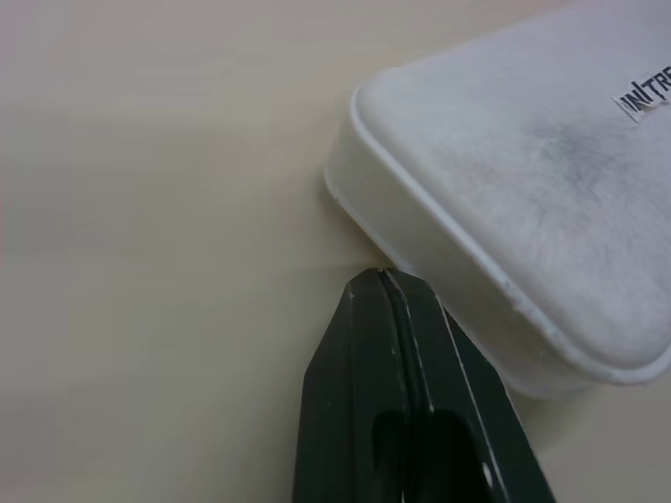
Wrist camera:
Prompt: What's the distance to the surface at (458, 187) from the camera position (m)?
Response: 0.080 m

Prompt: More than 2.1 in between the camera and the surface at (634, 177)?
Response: yes

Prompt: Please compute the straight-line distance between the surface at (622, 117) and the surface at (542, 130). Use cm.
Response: 3.0 cm

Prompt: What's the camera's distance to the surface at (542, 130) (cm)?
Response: 9.5 cm

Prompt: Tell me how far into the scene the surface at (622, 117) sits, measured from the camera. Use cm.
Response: 10.6 cm

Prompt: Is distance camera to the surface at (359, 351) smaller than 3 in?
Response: yes

